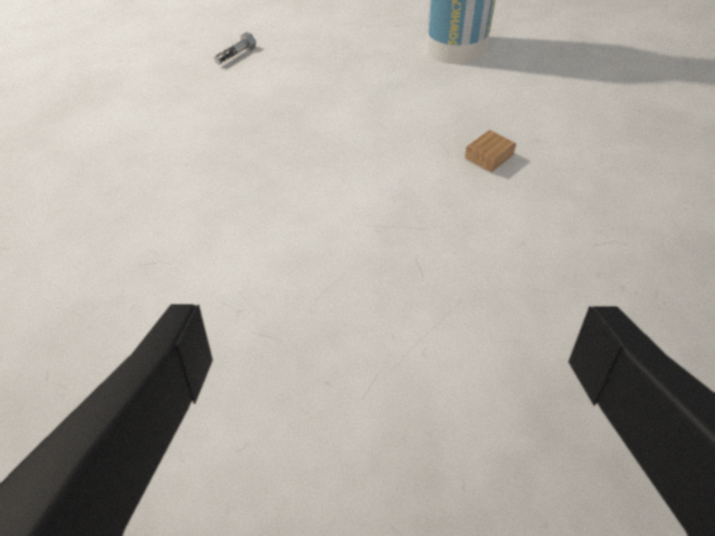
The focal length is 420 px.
### Side offset from my fingertips to the spot at (251, 197)? [meters]
Something like 0.077 m left.

### How far would my fingertips travel in a straight line to get to the block? [meters]
The fingertips are 0.183 m from the block.

### The spot at (337, 415) or the bolt: which one is nearer the fingertips?
The spot at (337, 415) is the closer one.

### Looking down the gripper's axis, how far ahead of the tips is the spot at (251, 197)? [meters]
Estimated 0.158 m.

### Distance the end effector must still advance to come level with the spot at (307, 179)? [meters]
Something like 0.170 m.

### Compute the lateral displacement of the spot at (307, 179) from the center of the fingertips. [meters]
0.042 m left or so.

